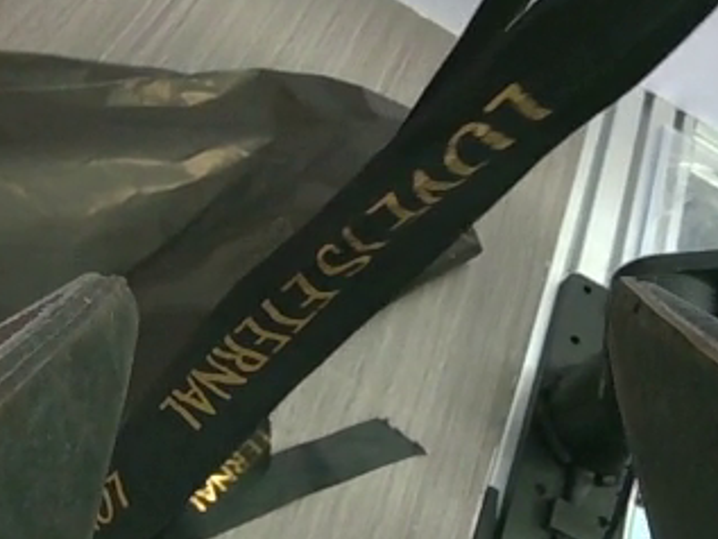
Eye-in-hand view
Question: From this vantage point, how far off is the point at (x=571, y=211)?
Answer: 24.0 in

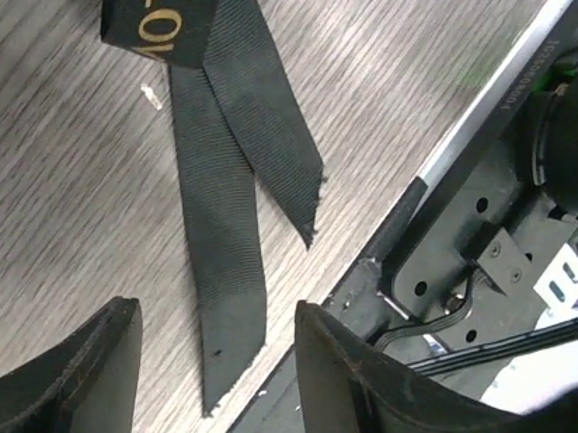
Question: From this vantage point, how far off is the ribbon tails at pixel (x=227, y=201)?
Answer: 7.0 in

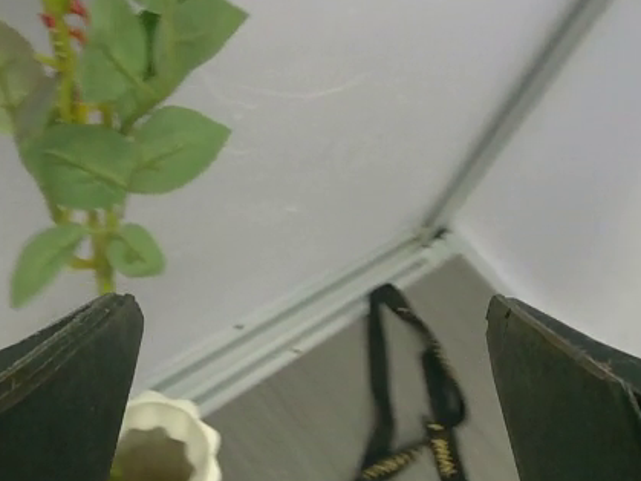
Question: From this vantage point, how far off is the point at (x=563, y=290)?
Answer: 28.3 in

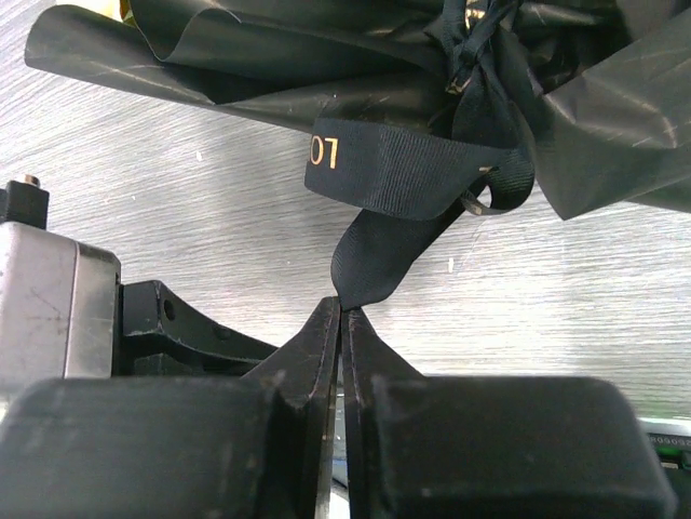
Question: From this vantage point, how far off is the black ribbon at pixel (x=400, y=173)?
Answer: 4.5 in

